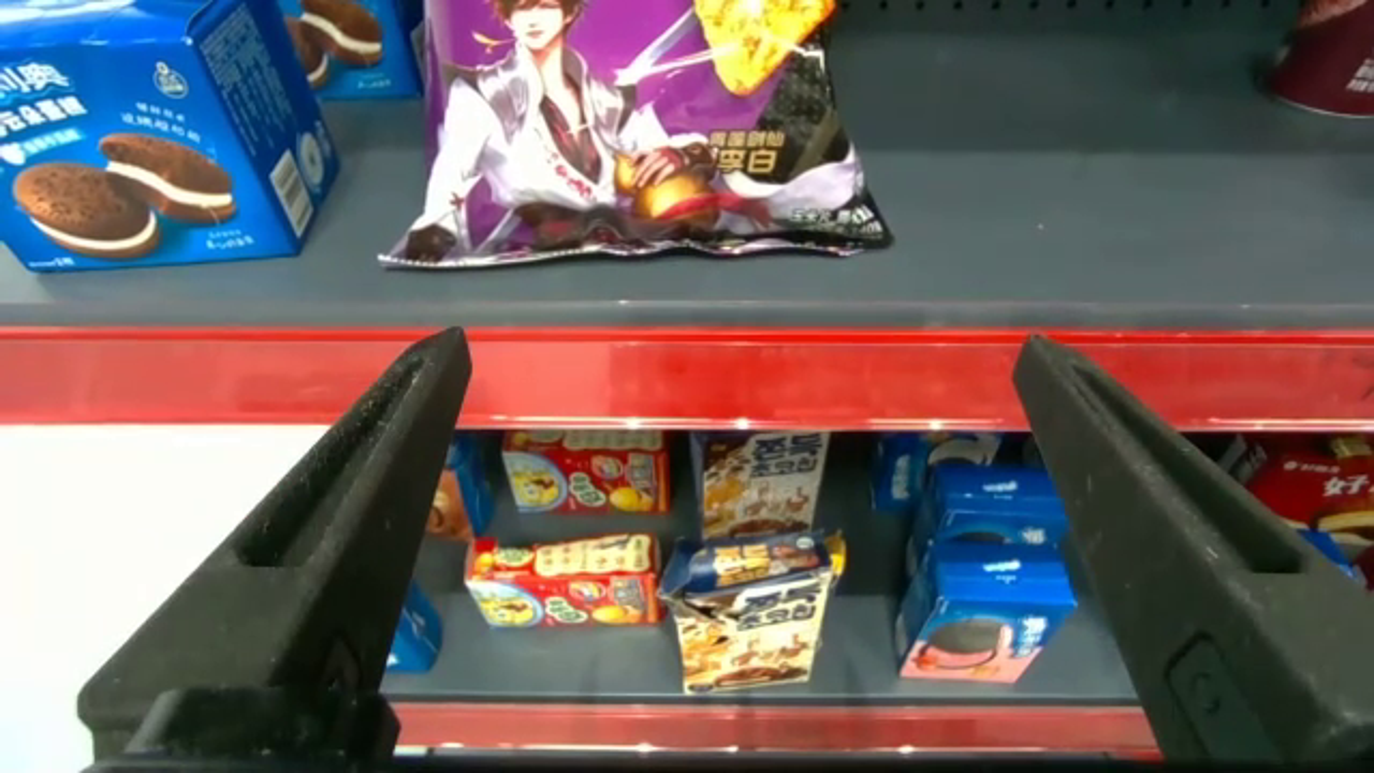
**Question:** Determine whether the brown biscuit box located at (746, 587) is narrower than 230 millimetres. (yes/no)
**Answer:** yes

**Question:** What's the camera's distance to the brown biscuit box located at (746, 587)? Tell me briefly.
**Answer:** Depth: 448 millimetres.

